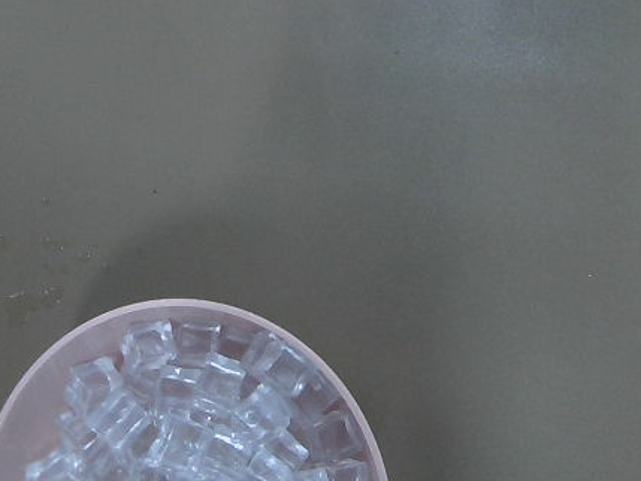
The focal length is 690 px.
Query: the depth at the surface at <365, 478>?
Result: Roughly 34.7 centimeters from the viewpoint.
Query: the depth at the surface at <323, 435>?
Result: Roughly 35.3 centimeters from the viewpoint.
Query: the depth at the surface at <53, 121>?
Result: Roughly 45.0 centimeters from the viewpoint.
Query: the depth at the surface at <622, 82>?
Result: Roughly 39.3 centimeters from the viewpoint.
Query: the depth at the surface at <625, 369>?
Result: Roughly 38.6 centimeters from the viewpoint.
Query: the depth at the surface at <392, 96>?
Result: Roughly 41.4 centimeters from the viewpoint.
